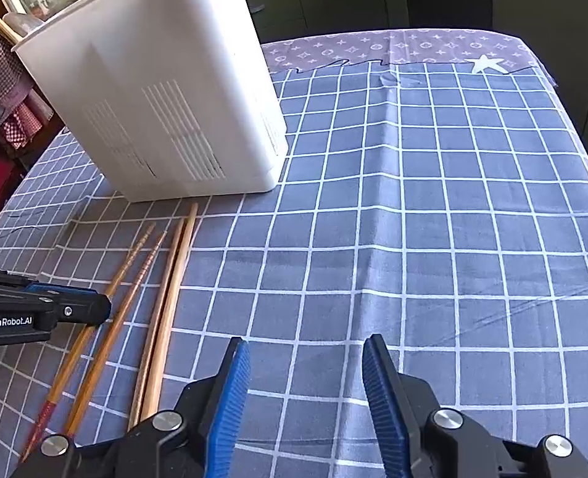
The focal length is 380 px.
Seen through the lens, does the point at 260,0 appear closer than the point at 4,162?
No

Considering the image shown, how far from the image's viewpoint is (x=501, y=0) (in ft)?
2.36

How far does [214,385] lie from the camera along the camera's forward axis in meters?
0.09

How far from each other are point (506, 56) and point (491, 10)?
738mm

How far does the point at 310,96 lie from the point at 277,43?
0.15 meters

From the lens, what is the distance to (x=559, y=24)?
554mm

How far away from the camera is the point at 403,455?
0.222 ft

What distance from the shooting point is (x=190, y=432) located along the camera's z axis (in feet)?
0.25

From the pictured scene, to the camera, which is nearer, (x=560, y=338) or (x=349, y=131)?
(x=560, y=338)

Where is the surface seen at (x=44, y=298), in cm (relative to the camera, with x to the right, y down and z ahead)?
(-12.5, 2.8, 15.9)

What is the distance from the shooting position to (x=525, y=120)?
23.5cm

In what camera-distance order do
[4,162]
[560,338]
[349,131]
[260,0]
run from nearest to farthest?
[560,338], [349,131], [4,162], [260,0]

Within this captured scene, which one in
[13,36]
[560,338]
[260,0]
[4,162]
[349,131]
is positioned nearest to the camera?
[560,338]

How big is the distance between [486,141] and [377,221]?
0.342 feet

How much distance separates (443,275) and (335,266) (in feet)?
0.19

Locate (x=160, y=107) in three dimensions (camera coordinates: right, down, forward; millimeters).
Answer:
(-76, -75, 198)

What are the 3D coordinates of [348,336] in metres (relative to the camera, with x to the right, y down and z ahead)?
(0.026, 0.046, 0.173)

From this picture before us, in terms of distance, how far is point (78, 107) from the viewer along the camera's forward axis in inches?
8.03

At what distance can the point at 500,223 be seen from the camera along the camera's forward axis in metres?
0.19

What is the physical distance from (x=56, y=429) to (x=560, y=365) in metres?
0.28

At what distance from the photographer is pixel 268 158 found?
0.23 metres

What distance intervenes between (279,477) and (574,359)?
0.474 ft

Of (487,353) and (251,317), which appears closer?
(487,353)
